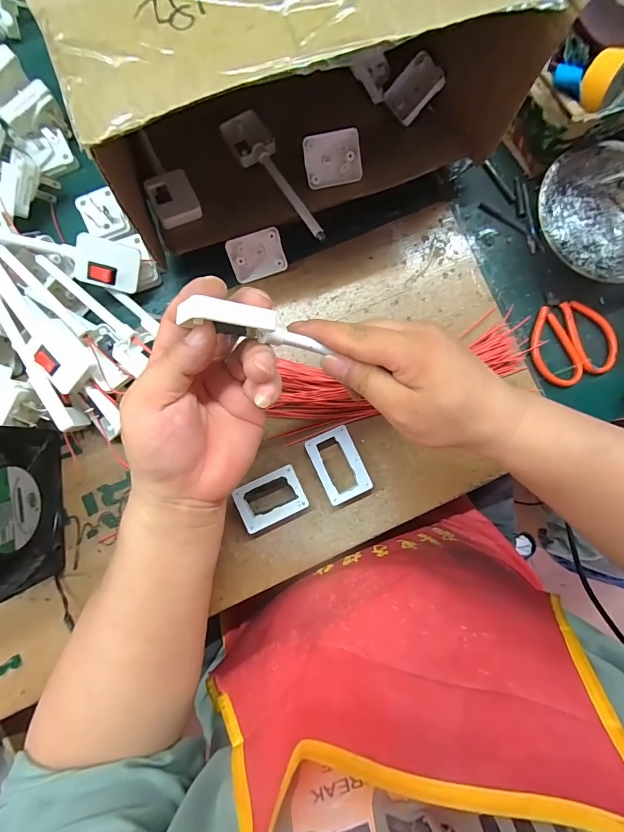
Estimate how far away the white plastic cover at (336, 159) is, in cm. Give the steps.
Edges: (304, 165), (361, 155)
Physical span ≈ 5.0 cm
Span in the image = sqrt((361 - 304)^2 + (165 - 155)^2) = 58 px
Focal length ≈ 380 px
Depth = focal length * physical span / span in the image = 380 * 5.0 / 58 = 32.8 cm
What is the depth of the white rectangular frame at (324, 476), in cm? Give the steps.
Edges: (323, 433), (354, 499)
Physical span ≈ 6.5 cm
Span in the image = sqrt((354 - 323)^2 + (499 - 433)^2) = 73 px
Depth = focal length * physical span / span in the image = 380 * 6.5 / 73 = 33.8 cm
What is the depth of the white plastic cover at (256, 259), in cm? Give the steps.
Edges: (230, 264), (282, 247)
Physical span ≈ 4.9 cm
Span in the image = sqrt((282 - 230)^2 + (264 - 247)^2) = 55 px
Depth = focal length * physical span / span in the image = 380 * 4.9 / 55 = 33.9 cm
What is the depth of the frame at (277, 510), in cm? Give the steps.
Edges: (238, 514), (301, 484)
Physical span ≈ 6.0 cm
Span in the image = sqrt((301 - 238)^2 + (514 - 484)^2) = 70 px
Depth = focal length * physical span / span in the image = 380 * 6.0 / 70 = 32.6 cm
